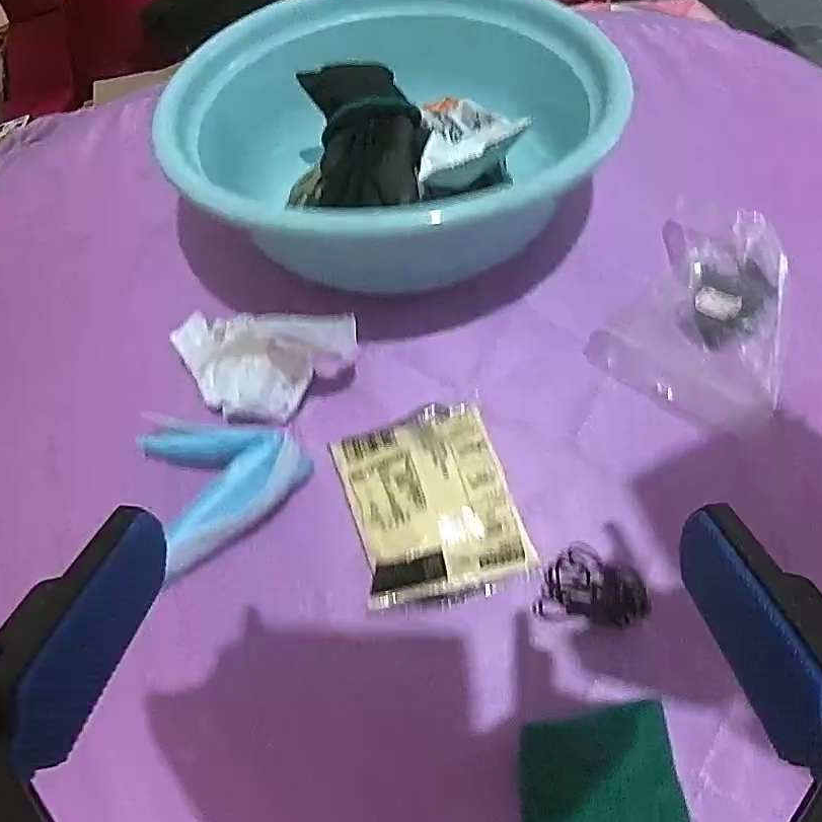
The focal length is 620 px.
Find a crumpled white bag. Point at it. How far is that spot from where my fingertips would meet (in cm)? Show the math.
Where the fingertips would meet: at (415, 495), depth ≈ 13.1 cm
Crumpled white bag: at (256, 362), depth ≈ 27.8 cm
Forward = object depth - fingertip depth = 27.8 - 13.1 = 14.7 cm
Right of the fingertips ≈ -7.2 cm
Down from the fingertips ≈ -2.2 cm
Distance = sqrt(forward^2 + right^2 + down^2) = sqrt(14.7^2 + (-7.2)^2 + (-2.2)^2) = 16.5 cm
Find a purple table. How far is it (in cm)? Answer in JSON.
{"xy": [74, 281], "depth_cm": 36.8}
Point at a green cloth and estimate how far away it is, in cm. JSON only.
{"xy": [606, 798], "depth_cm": 18.3}
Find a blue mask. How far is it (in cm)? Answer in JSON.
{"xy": [236, 473], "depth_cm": 25.0}
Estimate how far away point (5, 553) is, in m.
0.260
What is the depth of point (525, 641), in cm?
23.6
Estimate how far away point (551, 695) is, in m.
0.221
